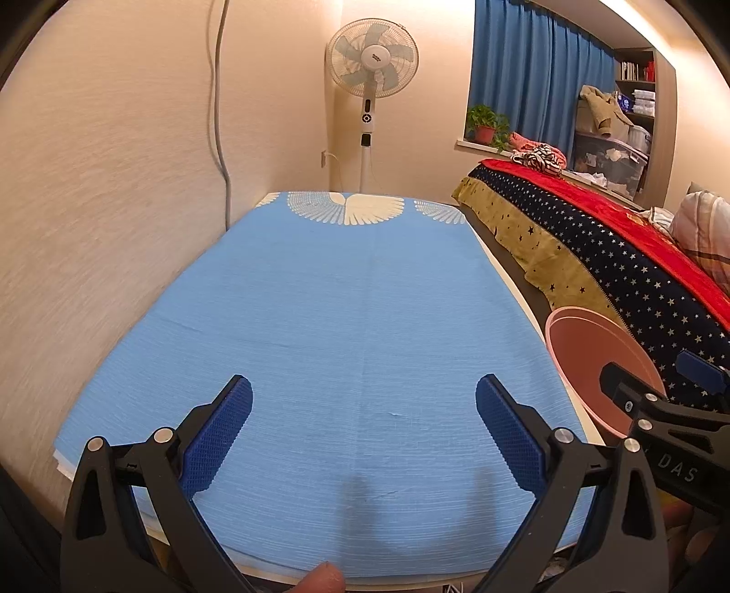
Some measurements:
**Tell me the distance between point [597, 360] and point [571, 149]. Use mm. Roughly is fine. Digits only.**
2562

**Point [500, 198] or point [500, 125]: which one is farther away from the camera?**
point [500, 125]

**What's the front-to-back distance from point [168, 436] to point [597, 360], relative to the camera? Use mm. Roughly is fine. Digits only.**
296

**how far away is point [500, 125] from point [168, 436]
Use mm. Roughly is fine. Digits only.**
2259

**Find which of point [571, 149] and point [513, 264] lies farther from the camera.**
point [571, 149]

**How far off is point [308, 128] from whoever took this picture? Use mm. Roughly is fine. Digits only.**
928

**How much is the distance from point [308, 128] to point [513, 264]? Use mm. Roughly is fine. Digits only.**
881

